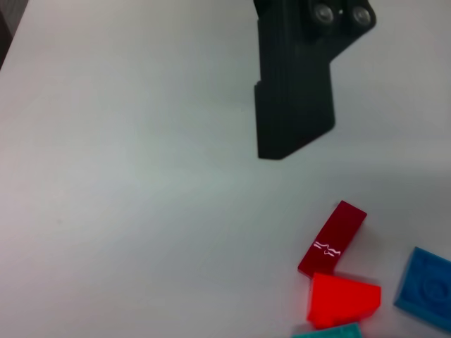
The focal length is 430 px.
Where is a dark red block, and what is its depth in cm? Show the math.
Pixel: (331, 239)
Edge pixels: (318, 234), (345, 249)
Size in pixels = sqrt((345 - 318)^2 + (249 - 234)^2) = 31 px
Actual size: about 1.6 cm
Distance = focal length * actual size / size in pixels = 430 * 1.6 / 31 = 22.2 cm
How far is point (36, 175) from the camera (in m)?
0.261
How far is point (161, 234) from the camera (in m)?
0.237
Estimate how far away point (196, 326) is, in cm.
20.7
